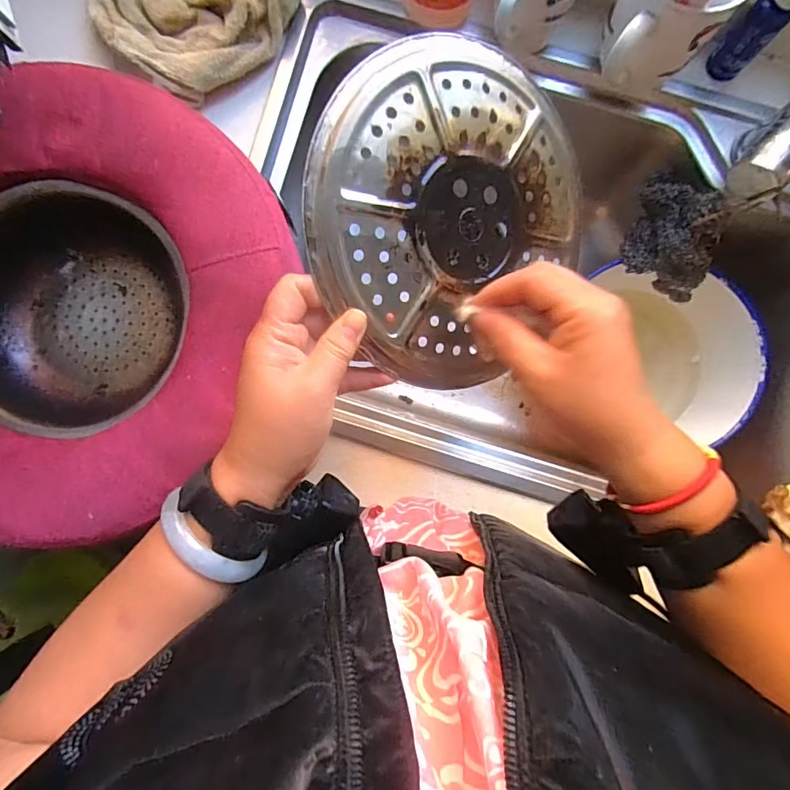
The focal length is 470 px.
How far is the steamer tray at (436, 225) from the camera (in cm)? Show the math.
Endpoints: (441, 33), (441, 390)
Physical size ≈ 22.2 cm
Apparent size = 390 − 33 = 357 px
Distance from the camera = focal length × physical size ÷ apparent size = 470 × 22.2 ÷ 357 = 29.2 cm
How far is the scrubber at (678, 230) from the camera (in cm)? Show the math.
Endpoints: (692, 184), (655, 290)
Physical size ≈ 12.4 cm
Apparent size = √((692 − 655)² + (290 − 184)²) = 112 px
Distance from the camera = focal length × physical size ÷ apparent size = 470 × 12.4 ÷ 112 = 52.0 cm
